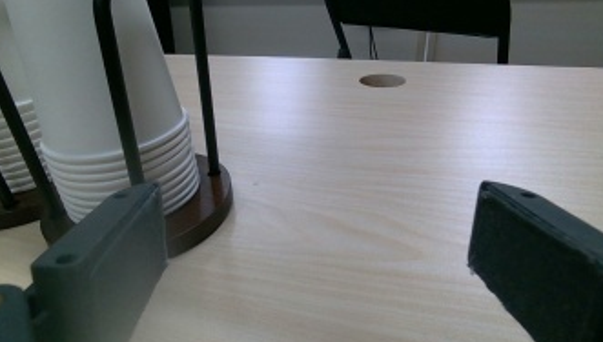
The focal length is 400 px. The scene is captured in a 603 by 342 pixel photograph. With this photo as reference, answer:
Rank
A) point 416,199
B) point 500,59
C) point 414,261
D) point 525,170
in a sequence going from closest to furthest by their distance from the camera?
point 414,261 < point 416,199 < point 525,170 < point 500,59

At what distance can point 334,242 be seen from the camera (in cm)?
20.6

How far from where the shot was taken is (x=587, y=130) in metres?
0.312

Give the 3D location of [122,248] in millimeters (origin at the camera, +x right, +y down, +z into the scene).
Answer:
(-35, 15, 75)

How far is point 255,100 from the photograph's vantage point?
399 mm

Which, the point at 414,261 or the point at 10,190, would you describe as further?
the point at 10,190

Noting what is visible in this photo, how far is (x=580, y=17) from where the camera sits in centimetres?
129.1

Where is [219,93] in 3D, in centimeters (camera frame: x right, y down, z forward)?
(-8.8, -8.3, 42.3)

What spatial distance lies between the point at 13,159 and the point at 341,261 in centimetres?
20.1

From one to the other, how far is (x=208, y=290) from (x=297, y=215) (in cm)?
7.0

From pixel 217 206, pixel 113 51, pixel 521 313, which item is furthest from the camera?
pixel 217 206

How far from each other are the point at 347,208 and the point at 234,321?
0.097 m

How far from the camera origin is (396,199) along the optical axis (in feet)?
0.786

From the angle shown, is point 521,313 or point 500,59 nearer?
point 521,313

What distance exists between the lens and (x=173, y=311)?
0.168m

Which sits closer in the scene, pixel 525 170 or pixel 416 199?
pixel 416 199

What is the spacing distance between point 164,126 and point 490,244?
0.157 metres

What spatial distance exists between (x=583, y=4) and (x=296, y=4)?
3.145ft

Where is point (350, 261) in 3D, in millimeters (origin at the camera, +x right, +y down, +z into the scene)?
(24, 44, 194)

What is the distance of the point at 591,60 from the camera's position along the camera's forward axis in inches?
52.58

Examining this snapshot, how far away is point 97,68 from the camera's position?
6.55 inches

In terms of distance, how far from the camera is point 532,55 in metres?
1.383

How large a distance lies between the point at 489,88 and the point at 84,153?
1.219 feet
